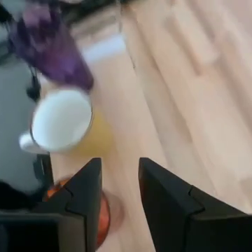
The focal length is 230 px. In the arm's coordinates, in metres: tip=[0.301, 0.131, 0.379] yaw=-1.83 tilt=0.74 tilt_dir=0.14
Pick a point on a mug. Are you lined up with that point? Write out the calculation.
Mug: at (63, 122)
Spot straight below the gripper: (172, 193)
Gap right in the image ≈ -0.113 m
Gap up in the image ≈ 0.081 m
Image right, in the arm's axes = (cos(yaw), sin(yaw)) = (cos(-1.83), sin(-1.83)) = (-0.256, -0.967)
Image up, in the arm's axes = (-sin(yaw), cos(yaw)) = (0.967, -0.256)
Move = gap right × image right + gap up × image up = -0.113 × (-0.256, -0.967) + 0.081 × (0.967, -0.256) = (0.107, 0.089) m
Target = tip + move = (0.301, 0.131) + (0.107, 0.089) = (0.408, 0.220) m
Distance to move = √(0.107² + 0.089²) = 0.139 m
Lined up (within 0.02 m)? 0.139 ≥ 0.02, so no
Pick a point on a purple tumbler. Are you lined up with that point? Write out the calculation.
Purple tumbler: at (47, 45)
Spot straight below the gripper: (172, 193)
Gap right in the image ≈ -0.139 m
Gap up in the image ≈ 0.197 m
Image right, in the arm's axes = (cos(yaw), sin(yaw)) = (cos(-1.83), sin(-1.83)) = (-0.256, -0.967)
Image up, in the arm's axes = (-sin(yaw), cos(yaw)) = (0.967, -0.256)
Move = gap right × image right + gap up × image up = -0.139 × (-0.256, -0.967) + 0.197 × (0.967, -0.256) = (0.226, 0.084) m
Target = tip + move = (0.301, 0.131) + (0.226, 0.084) = (0.527, 0.215) m
Distance to move = √(0.226² + 0.084²) = 0.241 m
Lined up (within 0.02 m)? 0.241 ≥ 0.02, so no
